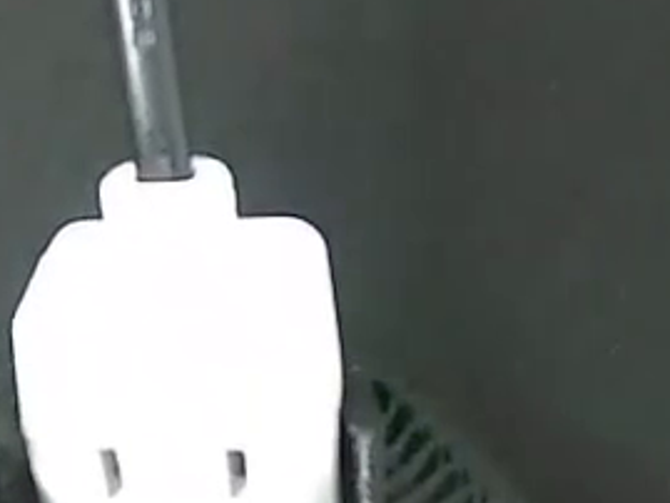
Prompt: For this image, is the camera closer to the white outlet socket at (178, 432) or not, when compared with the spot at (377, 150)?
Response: yes

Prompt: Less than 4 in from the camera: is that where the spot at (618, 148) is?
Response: no

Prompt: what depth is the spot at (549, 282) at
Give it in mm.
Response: 187 mm or so.

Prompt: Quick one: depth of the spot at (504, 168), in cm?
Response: Roughly 18.3 cm.

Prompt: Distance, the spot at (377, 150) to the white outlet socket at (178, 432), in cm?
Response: Around 7.7 cm, point to point.

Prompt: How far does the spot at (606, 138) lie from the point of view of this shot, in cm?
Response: It's 18.7 cm away.

